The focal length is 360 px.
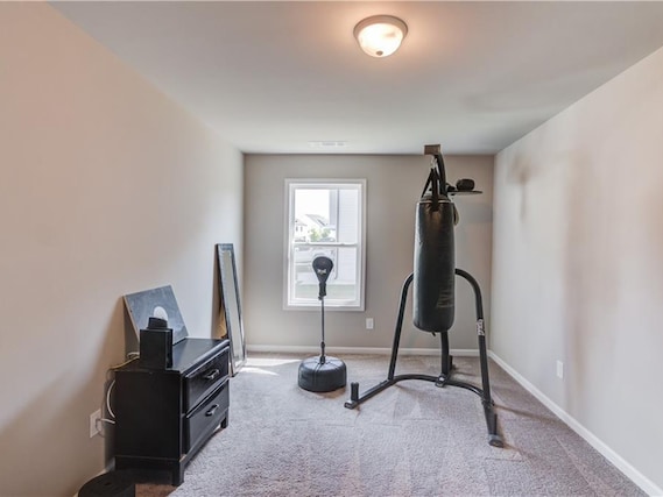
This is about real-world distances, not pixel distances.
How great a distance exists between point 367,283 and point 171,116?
2666mm

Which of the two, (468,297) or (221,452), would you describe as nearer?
(221,452)

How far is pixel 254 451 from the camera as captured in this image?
233 cm

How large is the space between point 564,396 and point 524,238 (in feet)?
4.61

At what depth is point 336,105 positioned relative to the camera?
274cm

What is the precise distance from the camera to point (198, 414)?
2.16 meters

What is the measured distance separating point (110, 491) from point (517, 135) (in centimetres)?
395

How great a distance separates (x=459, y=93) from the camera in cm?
248

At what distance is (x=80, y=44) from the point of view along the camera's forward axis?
6.08ft

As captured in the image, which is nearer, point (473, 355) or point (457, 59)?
point (457, 59)

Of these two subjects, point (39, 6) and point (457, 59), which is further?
point (457, 59)

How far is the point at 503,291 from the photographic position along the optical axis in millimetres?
3849

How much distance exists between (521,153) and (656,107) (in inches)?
64.0

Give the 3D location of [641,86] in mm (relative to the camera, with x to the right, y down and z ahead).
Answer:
(1742, -910, 1968)

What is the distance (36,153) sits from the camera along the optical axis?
162cm

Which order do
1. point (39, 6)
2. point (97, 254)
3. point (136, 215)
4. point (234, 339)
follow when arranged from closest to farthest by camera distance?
1. point (39, 6)
2. point (97, 254)
3. point (136, 215)
4. point (234, 339)

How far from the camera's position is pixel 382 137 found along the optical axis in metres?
3.57

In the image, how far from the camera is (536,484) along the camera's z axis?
1960 millimetres

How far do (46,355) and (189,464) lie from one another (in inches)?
41.4

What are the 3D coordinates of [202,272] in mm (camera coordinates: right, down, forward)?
(-1165, 221, 3322)

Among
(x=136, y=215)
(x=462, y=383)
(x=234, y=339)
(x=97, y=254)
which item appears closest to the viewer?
(x=97, y=254)

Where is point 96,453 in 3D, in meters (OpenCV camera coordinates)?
(-1.27, 1.11, 2.01)

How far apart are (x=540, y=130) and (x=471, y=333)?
2.33 metres
